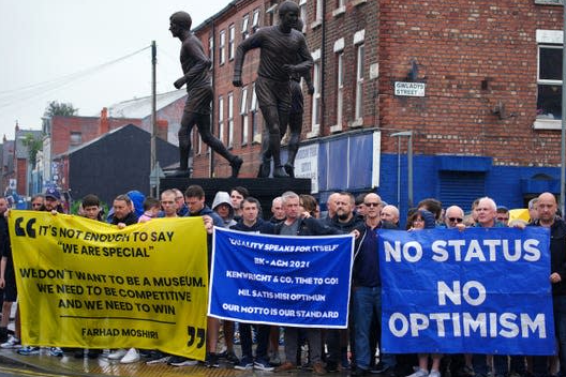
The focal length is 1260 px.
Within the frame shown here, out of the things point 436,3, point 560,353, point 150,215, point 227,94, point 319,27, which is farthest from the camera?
point 227,94

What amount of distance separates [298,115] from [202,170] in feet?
111

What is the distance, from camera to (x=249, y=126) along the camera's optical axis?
45.3 m

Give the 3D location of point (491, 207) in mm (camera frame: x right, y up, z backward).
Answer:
(2212, -199, -13304)

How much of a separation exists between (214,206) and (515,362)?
4172mm

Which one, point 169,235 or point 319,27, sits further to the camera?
point 319,27

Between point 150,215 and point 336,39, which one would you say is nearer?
point 150,215

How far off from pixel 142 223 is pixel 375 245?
110 inches

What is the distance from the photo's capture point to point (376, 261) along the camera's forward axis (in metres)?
13.5

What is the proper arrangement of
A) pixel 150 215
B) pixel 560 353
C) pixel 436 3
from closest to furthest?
pixel 560 353 → pixel 150 215 → pixel 436 3

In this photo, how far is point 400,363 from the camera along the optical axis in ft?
44.2

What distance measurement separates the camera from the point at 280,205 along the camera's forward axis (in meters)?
14.5

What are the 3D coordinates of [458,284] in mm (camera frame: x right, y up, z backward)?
(1846, -1010, -13218)

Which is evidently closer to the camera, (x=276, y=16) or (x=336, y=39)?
(x=336, y=39)

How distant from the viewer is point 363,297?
13510 millimetres

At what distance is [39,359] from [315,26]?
2467 cm

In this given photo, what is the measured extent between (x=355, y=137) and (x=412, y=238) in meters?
19.5

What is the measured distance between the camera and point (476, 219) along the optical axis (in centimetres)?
1360

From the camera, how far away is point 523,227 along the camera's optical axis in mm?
12919

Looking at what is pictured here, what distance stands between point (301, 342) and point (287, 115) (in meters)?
4.42

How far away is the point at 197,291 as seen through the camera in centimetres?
1414

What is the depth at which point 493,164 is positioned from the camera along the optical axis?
31.3 metres

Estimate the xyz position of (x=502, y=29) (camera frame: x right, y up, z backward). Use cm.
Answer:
(551, 400, -3146)
